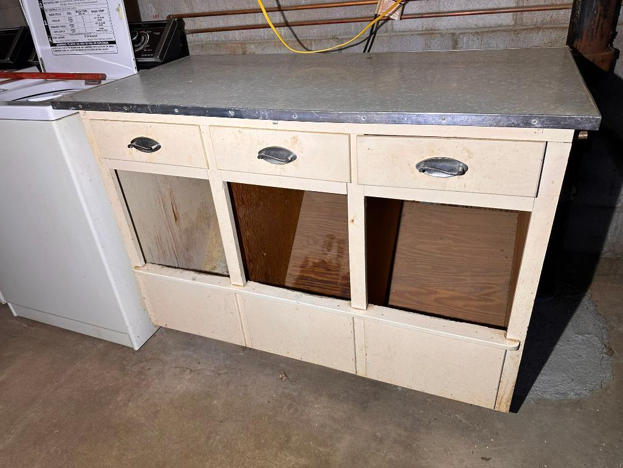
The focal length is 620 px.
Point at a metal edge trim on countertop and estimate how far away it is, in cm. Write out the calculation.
Location: (347, 117)
Endpoints: (51, 105), (597, 124)
Size in pixels = √((597 − 51)² + (124 − 105)²) = 546 px
Actual size ≈ 136.9 cm
Depth = focal length × actual size / size in pixels = 620 × 136.9 / 546 = 155.5 cm
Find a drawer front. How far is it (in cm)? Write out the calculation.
Location: (474, 154)
Endpoints: (357, 158), (540, 168)
Size in pixels = √((540 − 357)² + (168 − 158)²) = 183 px
Actual size ≈ 45.8 cm
Depth = focal length × actual size / size in pixels = 620 × 45.8 / 183 = 155.2 cm
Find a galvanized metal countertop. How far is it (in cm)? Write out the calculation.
Location: (363, 89)
Endpoints: (52, 103), (587, 92)
Size in pixels = √((587 − 52)² + (103 − 92)²) = 535 px
Actual size ≈ 153.1 cm
Depth = focal length × actual size / size in pixels = 620 × 153.1 / 535 = 177.4 cm
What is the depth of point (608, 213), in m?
2.43
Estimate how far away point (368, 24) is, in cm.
225.8
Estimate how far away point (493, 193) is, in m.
1.56
